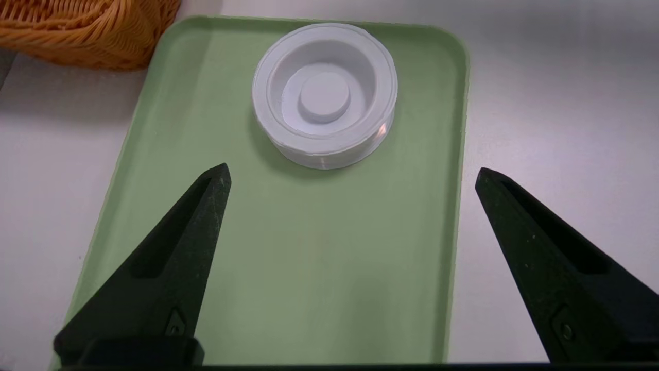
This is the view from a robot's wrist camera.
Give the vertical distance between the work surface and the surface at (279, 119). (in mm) ~33mm
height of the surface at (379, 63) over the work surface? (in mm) ~35mm
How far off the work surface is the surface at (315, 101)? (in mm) ~23mm
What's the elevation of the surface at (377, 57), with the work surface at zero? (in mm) ~35mm
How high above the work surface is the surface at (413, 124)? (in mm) ~0mm
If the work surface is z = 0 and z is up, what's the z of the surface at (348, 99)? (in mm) ~24mm
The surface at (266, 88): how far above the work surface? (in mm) ~35mm
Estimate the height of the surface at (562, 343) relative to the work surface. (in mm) ~152mm
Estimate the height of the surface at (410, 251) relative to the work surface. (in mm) ~0mm
